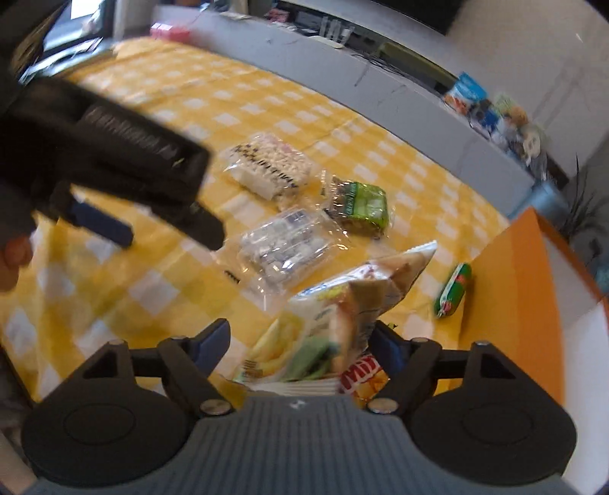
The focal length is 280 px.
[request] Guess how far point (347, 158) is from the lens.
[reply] From the lens, point (347, 158) is about 35.9 centimeters away.
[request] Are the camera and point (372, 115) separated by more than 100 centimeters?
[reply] Yes
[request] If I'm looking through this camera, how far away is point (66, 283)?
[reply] Measured from the camera, point (66, 283) is 15.8 centimeters away.
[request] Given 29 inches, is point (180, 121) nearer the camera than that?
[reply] Yes
